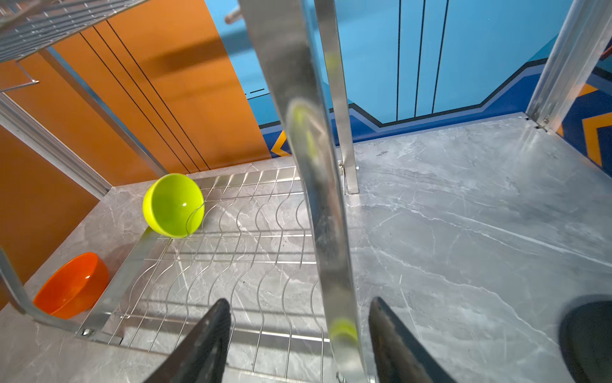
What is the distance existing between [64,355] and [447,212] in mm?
663

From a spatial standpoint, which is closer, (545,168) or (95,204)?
(545,168)

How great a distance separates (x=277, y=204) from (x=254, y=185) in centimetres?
9.6

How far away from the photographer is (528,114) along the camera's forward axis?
44.1cm

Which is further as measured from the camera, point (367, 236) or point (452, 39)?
point (452, 39)

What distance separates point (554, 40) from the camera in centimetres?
37.1

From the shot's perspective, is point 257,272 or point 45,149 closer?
point 257,272

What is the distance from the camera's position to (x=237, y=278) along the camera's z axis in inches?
14.21

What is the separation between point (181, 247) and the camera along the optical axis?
0.445 m

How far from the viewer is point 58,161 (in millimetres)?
640

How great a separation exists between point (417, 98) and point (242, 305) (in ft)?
1.651

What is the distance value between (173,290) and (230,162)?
0.343m

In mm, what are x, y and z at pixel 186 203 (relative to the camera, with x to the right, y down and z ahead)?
(-229, 30, 438)

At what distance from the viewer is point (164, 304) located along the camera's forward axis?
369mm

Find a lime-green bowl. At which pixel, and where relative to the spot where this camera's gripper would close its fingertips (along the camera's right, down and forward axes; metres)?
[172,205], offset (-0.247, -0.018, 0.322)

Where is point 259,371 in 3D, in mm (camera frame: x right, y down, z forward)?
(-50, 214, 267)

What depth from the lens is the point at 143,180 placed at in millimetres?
718

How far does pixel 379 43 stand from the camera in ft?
1.315
